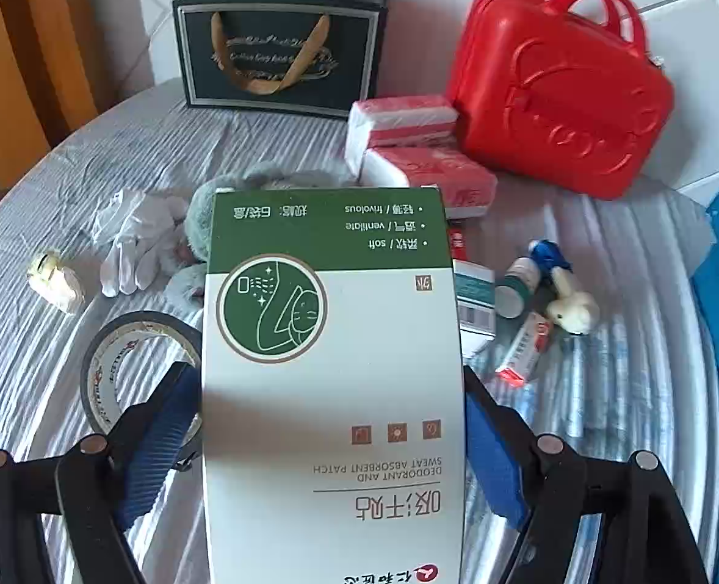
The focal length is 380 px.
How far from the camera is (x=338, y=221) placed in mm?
114

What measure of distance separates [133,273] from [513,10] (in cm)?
46.8

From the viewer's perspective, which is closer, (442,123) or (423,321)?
(423,321)

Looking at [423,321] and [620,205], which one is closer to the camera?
[423,321]

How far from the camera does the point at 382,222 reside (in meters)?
0.12

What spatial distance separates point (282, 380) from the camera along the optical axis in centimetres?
9.9

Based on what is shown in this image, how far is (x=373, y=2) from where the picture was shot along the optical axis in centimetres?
34.4

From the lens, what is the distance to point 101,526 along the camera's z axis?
0.05m

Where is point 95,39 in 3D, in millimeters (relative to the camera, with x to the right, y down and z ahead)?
(-440, -429, 411)

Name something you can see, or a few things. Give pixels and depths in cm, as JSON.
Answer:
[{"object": "small bottle", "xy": [515, 285], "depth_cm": 33.5}, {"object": "dark gift bag", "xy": [279, 51], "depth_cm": 39.1}, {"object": "tape roll", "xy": [135, 367], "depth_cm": 26.7}, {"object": "round table", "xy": [13, 318], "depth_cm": 25.9}]

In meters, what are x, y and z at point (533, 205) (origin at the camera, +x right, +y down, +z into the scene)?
(0.227, -0.107, 0.442)

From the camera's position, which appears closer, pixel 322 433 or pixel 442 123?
pixel 322 433

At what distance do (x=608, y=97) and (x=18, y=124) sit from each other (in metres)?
0.94

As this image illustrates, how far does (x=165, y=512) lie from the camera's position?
215 millimetres

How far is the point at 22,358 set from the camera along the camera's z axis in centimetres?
24.3

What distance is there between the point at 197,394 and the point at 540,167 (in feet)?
1.57

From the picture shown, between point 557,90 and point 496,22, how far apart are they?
0.10 meters

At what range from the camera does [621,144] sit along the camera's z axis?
0.38m
